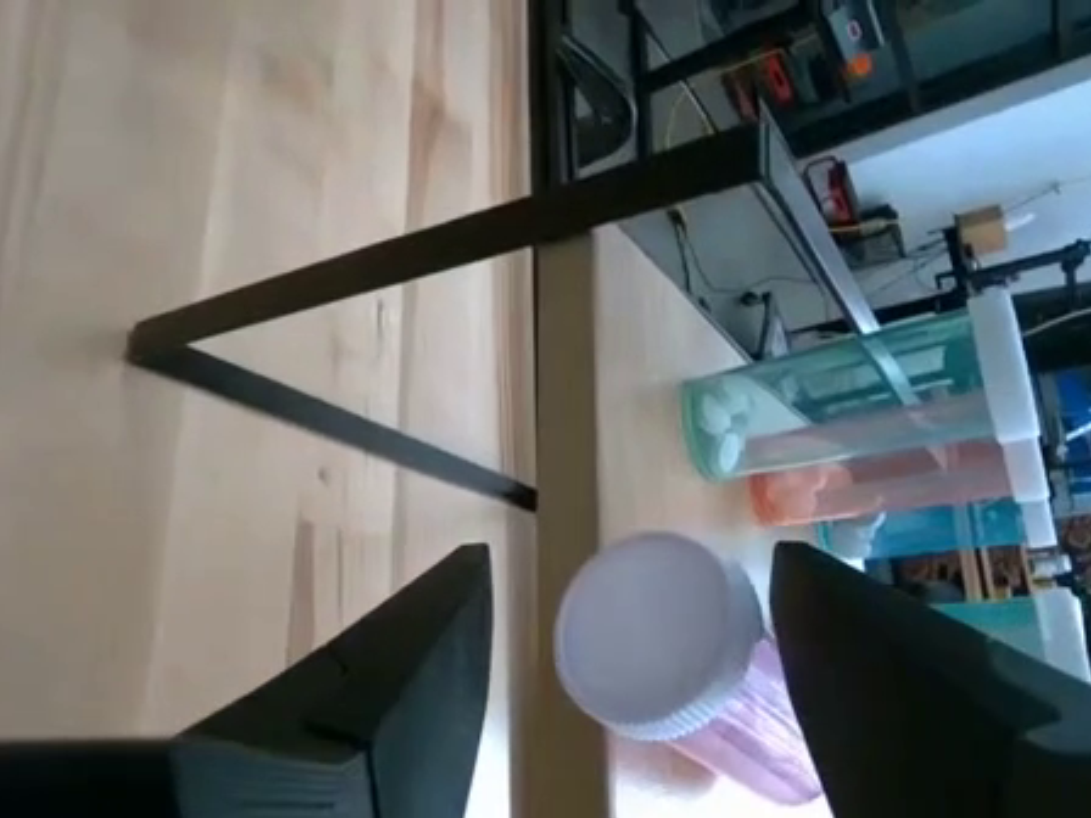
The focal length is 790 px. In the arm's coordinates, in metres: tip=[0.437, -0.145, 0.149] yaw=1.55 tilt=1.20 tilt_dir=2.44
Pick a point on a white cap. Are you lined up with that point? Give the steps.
White cap: pixel (661, 629)
Where the gripper would land if lowered vertically: (648, 573)
Gap right in the image ≈ -0.001 m
Gap up in the image ≈ -0.008 m
Image right, in the arm's axes = (cos(yaw), sin(yaw)) = (cos(1.55), sin(1.55)) = (0.021, 1.000)
Image up, in the arm's axes = (-sin(yaw), cos(yaw)) = (-1.000, 0.021)
Move = gap right × image right + gap up × image up = -0.001 × (0.021, 1.000) + (-0.008) × (-1.000, 0.021) = (0.008, -0.001) m
Goal = tip + move = (0.437, -0.145) + (0.008, -0.001) = (0.445, -0.146) m
Distance to move = √(0.008² + (-0.001)²) = 0.008 m
Lined up (within 0.02 m)? 0.008 < 0.02, so yes
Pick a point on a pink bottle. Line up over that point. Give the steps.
Pink bottle: pixel (980, 471)
Where the gripper would land if lowered vertically: (648, 573)
Gap right in the image ≈ 0.078 m
Gap up in the image ≈ 0.036 m
Image right, in the arm's axes = (cos(yaw), sin(yaw)) = (cos(1.55), sin(1.55)) = (0.021, 1.000)
Image up, in the arm's axes = (-sin(yaw), cos(yaw)) = (-1.000, 0.021)
Move = gap right × image right + gap up × image up = 0.078 × (0.021, 1.000) + 0.036 × (-1.000, 0.021) = (-0.034, 0.079) m
Goal = tip + move = (0.437, -0.145) + (-0.034, 0.079) = (0.403, -0.066) m
Distance to move = √((-0.034)² + 0.079²) = 0.086 m
Lined up before the move (within 0.02 m)? 0.086 ≥ 0.02, so no
